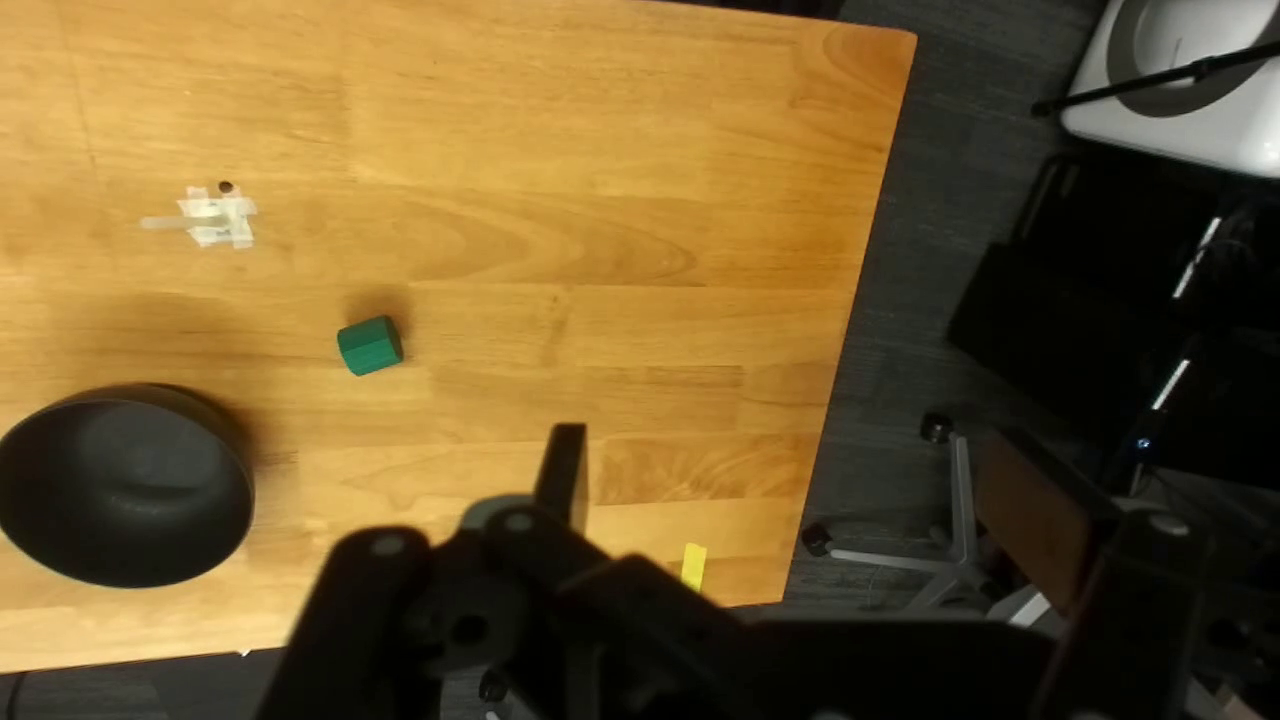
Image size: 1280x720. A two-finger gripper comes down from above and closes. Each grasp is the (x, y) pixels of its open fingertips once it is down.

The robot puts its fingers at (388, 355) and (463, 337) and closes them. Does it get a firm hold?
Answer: No

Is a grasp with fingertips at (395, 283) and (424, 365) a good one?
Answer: No

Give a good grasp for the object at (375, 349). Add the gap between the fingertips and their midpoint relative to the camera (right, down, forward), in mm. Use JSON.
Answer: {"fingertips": [[334, 348], [410, 327]], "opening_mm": 61, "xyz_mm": [-214, -21, 582]}

